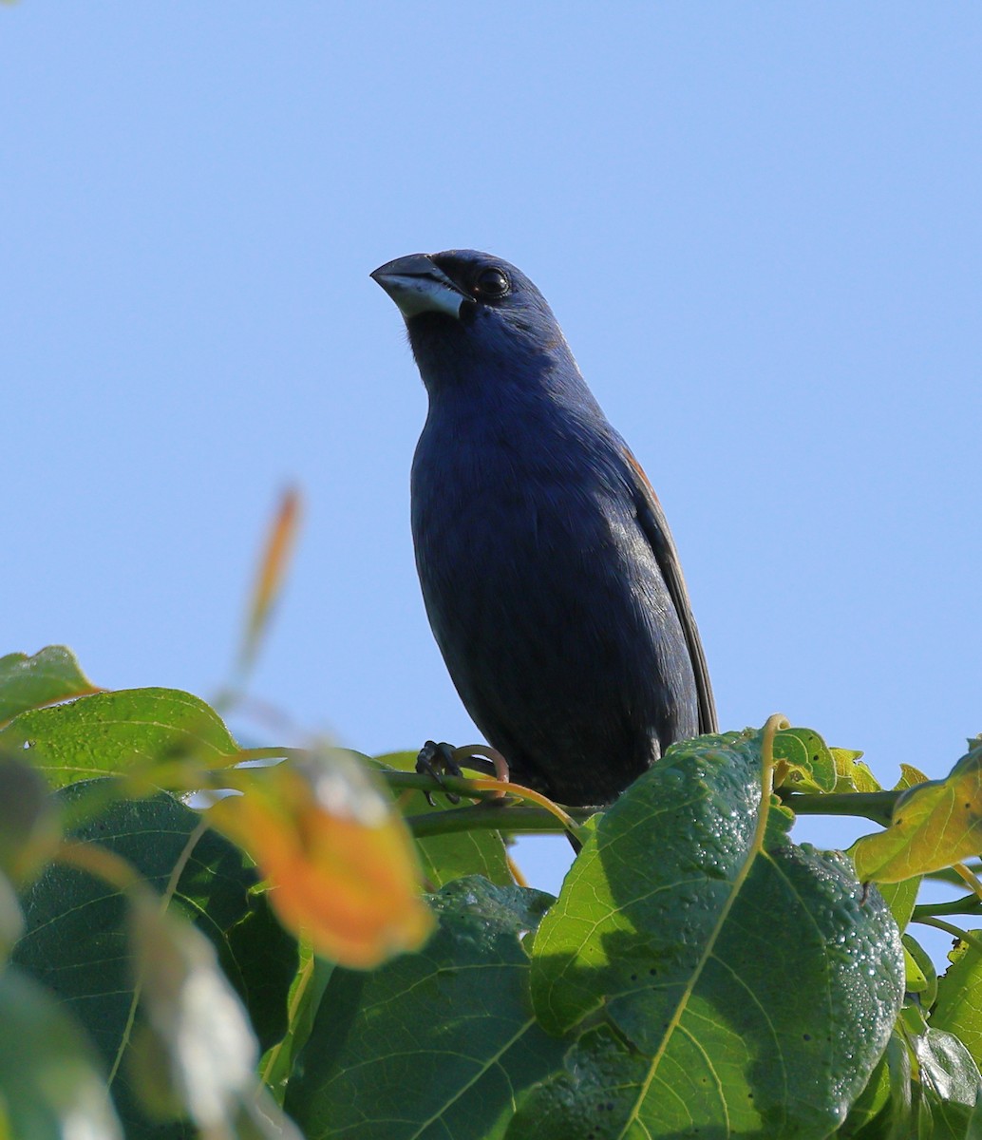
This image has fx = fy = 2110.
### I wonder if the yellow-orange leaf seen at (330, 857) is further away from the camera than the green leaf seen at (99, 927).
No.

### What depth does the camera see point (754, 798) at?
Relative to the camera, point (754, 798) sits at a depth of 51.2 centimetres.

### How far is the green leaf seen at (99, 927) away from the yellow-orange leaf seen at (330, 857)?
The direct distance between the green leaf seen at (99, 927) and the yellow-orange leaf seen at (330, 857) works out to 18.7 centimetres.

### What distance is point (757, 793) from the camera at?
The depth of point (757, 793) is 51.5 centimetres.

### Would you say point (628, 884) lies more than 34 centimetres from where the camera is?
Yes.

